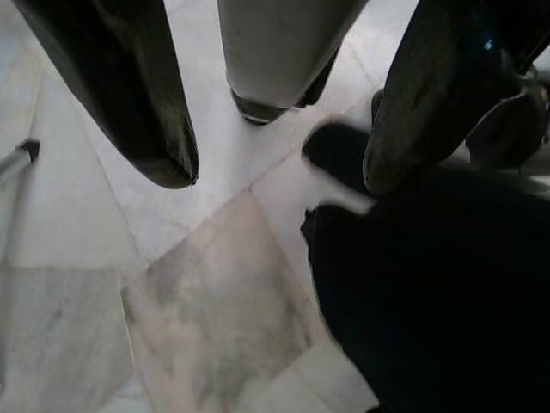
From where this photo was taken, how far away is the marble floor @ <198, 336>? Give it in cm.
62.1 cm
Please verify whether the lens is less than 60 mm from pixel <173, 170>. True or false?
false
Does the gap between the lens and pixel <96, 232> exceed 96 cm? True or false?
false
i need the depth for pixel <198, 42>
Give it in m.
0.587 m
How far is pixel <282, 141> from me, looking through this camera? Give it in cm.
61.0 cm
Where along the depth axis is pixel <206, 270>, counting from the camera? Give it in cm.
61.5 cm
